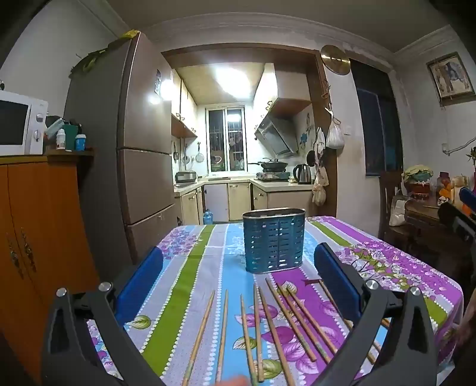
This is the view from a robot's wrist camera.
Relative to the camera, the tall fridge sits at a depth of 83.5 cm.
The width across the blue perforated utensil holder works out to 14.8 cm.
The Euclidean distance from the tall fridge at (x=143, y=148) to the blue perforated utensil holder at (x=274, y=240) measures 80.0 cm.
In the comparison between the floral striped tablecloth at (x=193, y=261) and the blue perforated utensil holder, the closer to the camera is the blue perforated utensil holder.
